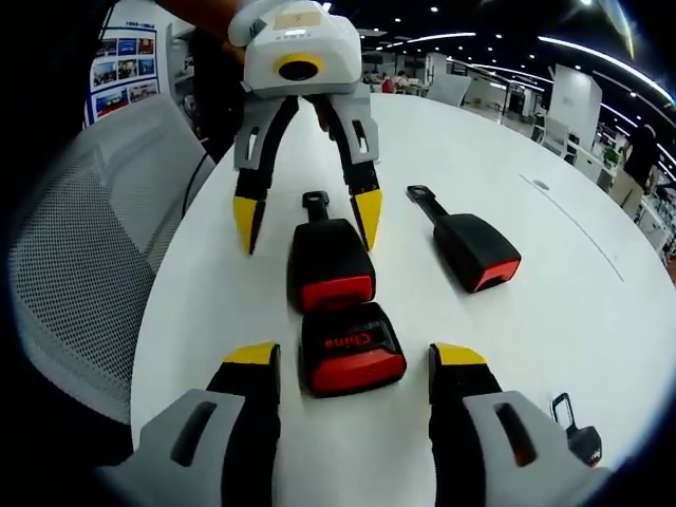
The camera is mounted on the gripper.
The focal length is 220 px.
Prompt: i need the depth for point [416, 324]
A: 83mm
B: 139mm
C: 234mm
Response: B

Prompt: Tell me the distance from the viewpoint to point [295, 79].
A: 55mm
B: 100mm
Response: B

Prompt: how far between point [429, 279] and point [491, 335]
A: 67mm
B: 128mm
C: 245mm
Response: A

Prompt: Estimate the distance that separates point [416, 324] and point [462, 196].
A: 1182mm
B: 654mm
C: 200mm
D: 362mm
Response: C

